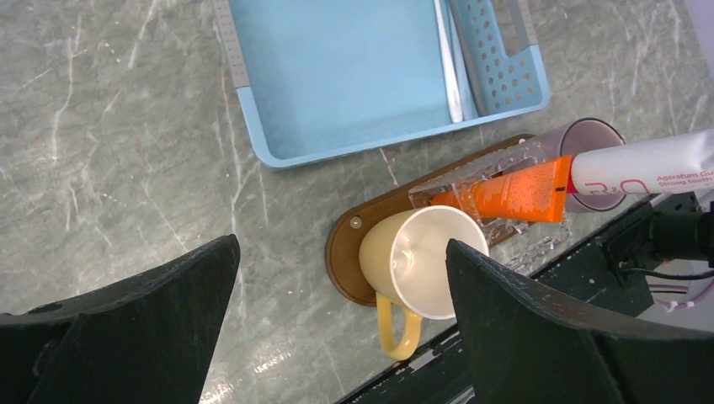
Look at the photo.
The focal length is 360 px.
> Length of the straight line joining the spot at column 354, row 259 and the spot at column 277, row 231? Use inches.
3.1 in.
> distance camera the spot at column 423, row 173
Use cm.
40.6 cm.
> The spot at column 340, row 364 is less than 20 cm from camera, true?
No.
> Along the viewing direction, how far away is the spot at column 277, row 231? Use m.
0.351 m.
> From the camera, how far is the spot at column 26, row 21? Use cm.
30.0 cm.
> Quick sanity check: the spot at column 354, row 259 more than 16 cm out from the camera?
Yes.
